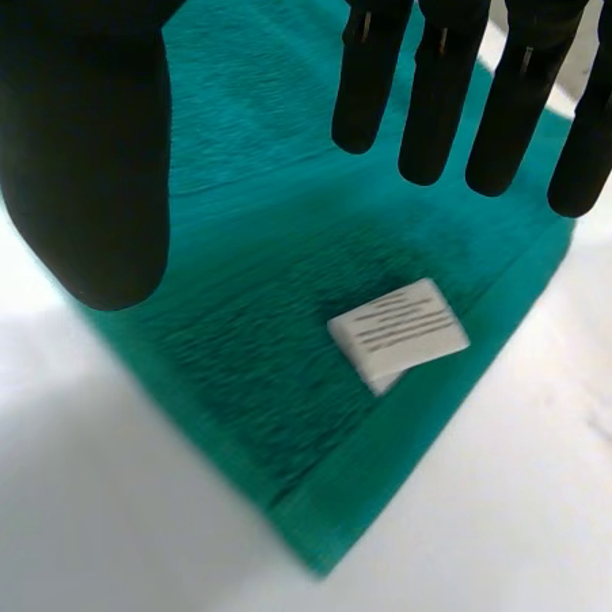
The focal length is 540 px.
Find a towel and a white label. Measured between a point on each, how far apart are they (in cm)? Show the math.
Towel: at (289, 276), depth ≈ 16.2 cm
White label: at (399, 330), depth ≈ 16.9 cm
Offset in the image plane ≈ 3.8 cm
Depth offset = 16.9 - 16.2 = 0.7 cm
Distance = √(offset in the image plane² + depth offset²) = √(3.8² + 0.7²) = 3.9 cm
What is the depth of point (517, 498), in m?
0.158
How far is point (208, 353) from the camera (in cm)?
13.3
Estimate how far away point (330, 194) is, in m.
0.195
